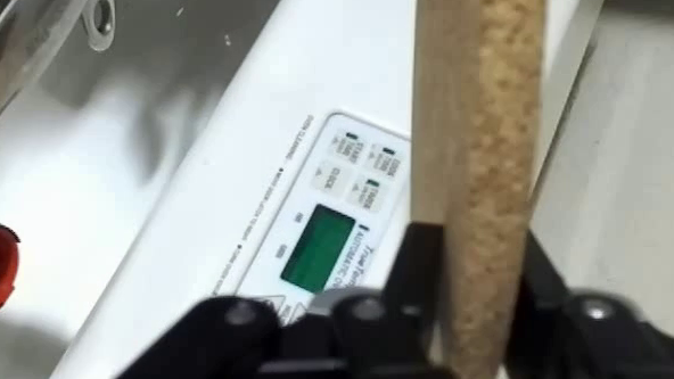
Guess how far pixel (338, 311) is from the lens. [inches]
4.9 in
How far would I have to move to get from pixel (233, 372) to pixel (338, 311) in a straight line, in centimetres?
2.2 cm
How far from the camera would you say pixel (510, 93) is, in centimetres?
12.7 cm
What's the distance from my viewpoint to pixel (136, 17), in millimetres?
542 mm
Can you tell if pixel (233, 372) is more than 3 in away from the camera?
Yep
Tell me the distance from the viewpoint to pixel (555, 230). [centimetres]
61.2 cm
